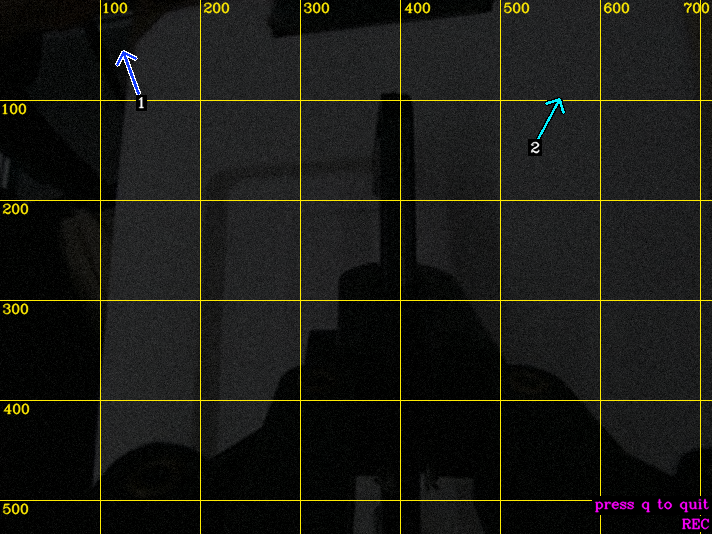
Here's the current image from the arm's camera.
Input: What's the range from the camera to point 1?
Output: 1186 millimeters
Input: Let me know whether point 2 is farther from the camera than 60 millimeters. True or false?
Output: True
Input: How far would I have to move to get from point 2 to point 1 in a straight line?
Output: 1335 millimeters
